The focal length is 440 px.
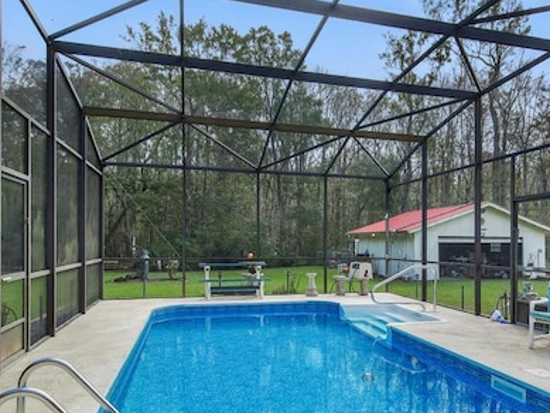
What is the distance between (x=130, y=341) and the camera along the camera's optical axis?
5.62 m

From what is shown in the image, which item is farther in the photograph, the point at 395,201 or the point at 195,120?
the point at 395,201

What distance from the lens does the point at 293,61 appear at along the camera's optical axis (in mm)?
7628

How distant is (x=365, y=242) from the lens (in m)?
17.0

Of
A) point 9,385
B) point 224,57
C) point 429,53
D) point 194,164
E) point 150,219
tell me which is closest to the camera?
point 9,385

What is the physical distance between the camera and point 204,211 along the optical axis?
13.6m

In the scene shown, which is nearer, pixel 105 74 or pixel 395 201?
pixel 105 74

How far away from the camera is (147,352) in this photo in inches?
232

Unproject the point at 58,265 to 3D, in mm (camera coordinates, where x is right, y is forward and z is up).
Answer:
(-2922, 6200, -812)

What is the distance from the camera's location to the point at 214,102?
29.5ft

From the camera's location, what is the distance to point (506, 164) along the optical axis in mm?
6778

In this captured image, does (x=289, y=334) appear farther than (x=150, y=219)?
No

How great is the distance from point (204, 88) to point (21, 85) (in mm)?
4087

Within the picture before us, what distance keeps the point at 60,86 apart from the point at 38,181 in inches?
65.3

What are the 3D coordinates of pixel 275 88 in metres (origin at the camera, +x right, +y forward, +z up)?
(0.03, 8.35, 2.18)

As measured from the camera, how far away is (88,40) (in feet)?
20.5

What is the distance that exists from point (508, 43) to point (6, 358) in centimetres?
699

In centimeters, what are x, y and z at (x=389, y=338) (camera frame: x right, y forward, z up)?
(169, 627, -195)

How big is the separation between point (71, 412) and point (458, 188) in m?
7.43

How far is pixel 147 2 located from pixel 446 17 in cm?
540

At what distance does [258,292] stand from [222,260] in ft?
4.93

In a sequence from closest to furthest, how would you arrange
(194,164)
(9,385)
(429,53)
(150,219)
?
(9,385)
(429,53)
(194,164)
(150,219)

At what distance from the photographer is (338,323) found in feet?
25.7
